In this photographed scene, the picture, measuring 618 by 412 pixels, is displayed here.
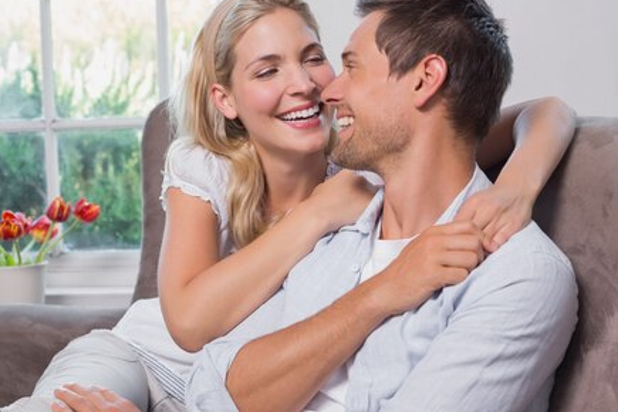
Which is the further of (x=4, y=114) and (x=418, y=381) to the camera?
(x=4, y=114)

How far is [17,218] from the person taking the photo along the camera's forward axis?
3.23 metres

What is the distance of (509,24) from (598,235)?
178 centimetres

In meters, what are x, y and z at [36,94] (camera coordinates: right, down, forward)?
(-0.91, -0.37, 3.72)

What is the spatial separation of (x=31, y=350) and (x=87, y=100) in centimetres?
150

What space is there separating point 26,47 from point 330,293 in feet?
7.52

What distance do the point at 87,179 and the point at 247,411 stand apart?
2.23 m

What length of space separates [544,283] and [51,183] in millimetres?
2540

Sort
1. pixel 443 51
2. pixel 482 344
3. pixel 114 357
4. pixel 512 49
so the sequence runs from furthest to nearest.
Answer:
pixel 512 49 > pixel 114 357 > pixel 443 51 > pixel 482 344

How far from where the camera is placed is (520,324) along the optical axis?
54.9 inches

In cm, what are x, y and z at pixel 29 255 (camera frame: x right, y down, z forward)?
(-95, 17, 375)

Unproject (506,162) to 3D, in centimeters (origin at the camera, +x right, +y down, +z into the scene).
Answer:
(32, -7, 176)

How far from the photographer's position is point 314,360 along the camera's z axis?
5.04ft

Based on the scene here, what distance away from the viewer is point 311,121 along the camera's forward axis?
2.03m

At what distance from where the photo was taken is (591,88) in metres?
3.26

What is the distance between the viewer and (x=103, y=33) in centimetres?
367

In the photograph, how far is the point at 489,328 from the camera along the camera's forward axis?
1.39 m

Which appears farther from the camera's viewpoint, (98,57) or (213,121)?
(98,57)

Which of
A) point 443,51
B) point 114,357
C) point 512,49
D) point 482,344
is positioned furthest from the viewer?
point 512,49

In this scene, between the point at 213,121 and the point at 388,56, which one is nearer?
the point at 388,56

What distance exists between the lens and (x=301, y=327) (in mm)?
1565

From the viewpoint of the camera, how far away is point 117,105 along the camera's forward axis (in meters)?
3.70

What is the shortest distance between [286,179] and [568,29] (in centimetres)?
147
